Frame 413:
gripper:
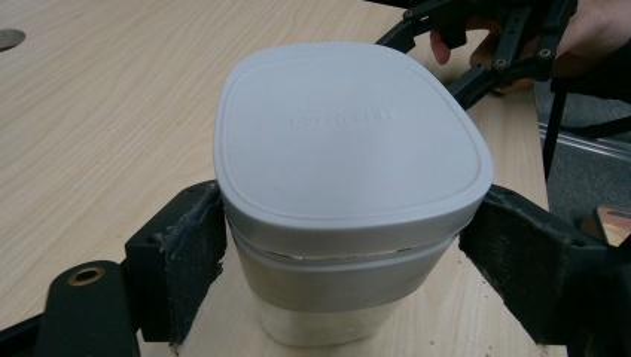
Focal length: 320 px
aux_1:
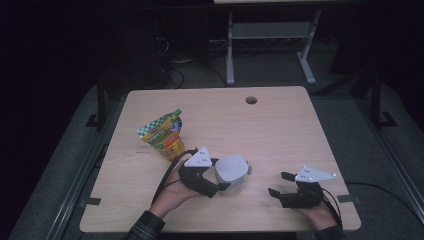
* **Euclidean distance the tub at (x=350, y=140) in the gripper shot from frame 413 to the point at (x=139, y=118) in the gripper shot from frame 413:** 24.2 centimetres
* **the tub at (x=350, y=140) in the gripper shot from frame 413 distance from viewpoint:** 7.5 centimetres
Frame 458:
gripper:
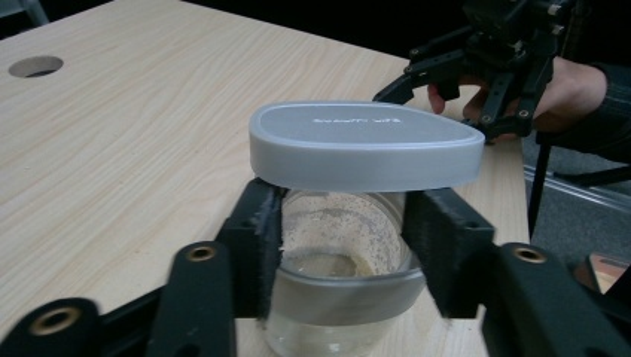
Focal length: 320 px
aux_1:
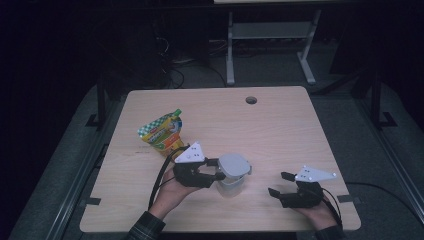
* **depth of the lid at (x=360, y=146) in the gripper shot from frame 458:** 8.0 centimetres
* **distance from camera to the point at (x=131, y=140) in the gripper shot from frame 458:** 28.6 centimetres
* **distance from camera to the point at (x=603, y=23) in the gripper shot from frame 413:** 21.9 centimetres
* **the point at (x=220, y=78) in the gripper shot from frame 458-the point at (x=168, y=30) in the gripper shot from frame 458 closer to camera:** the point at (x=220, y=78) in the gripper shot from frame 458
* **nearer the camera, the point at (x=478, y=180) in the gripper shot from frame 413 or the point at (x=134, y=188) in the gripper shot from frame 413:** the point at (x=478, y=180) in the gripper shot from frame 413
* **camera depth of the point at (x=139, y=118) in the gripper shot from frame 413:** 25.9 centimetres
